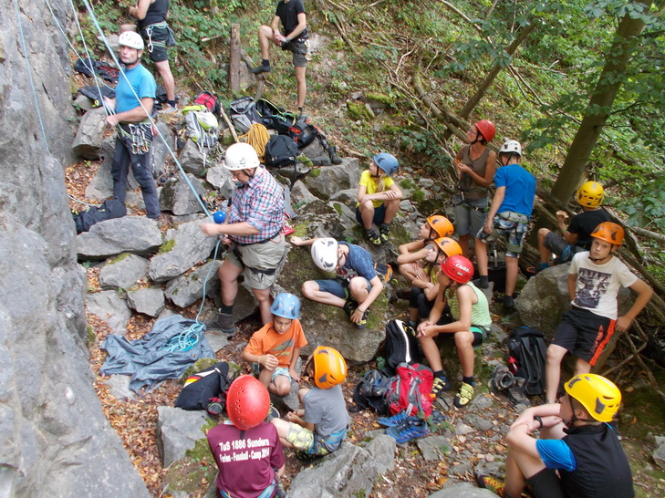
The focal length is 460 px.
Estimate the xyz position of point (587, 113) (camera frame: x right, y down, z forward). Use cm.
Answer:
(342, -181, 613)

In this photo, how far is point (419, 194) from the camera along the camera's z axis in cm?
859

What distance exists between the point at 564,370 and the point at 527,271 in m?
2.19

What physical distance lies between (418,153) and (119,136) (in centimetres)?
594

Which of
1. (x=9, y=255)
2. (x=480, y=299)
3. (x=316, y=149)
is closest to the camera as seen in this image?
(x=9, y=255)

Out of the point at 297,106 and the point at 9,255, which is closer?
the point at 9,255

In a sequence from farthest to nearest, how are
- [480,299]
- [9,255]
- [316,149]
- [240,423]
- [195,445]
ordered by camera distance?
1. [316,149]
2. [480,299]
3. [195,445]
4. [240,423]
5. [9,255]

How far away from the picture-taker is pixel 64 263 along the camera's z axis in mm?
4621

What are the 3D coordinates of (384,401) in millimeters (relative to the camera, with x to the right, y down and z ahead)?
(549, 1609, 4830)

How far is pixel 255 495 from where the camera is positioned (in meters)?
3.31

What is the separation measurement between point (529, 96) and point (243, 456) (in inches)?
427

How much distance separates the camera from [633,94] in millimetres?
5788

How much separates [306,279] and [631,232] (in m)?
4.63

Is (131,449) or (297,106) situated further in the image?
(297,106)

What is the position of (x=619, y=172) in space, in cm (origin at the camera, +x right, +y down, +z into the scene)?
(506, -134, 804)

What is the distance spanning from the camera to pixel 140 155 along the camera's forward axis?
233 inches

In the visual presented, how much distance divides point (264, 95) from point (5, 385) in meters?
8.10

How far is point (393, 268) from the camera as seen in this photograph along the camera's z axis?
7168mm

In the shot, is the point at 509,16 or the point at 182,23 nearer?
the point at 509,16

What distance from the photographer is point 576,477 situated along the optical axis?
3.06 m

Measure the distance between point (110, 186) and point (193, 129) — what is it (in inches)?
60.3

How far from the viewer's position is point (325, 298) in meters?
5.44

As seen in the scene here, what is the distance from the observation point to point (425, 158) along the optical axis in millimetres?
9617
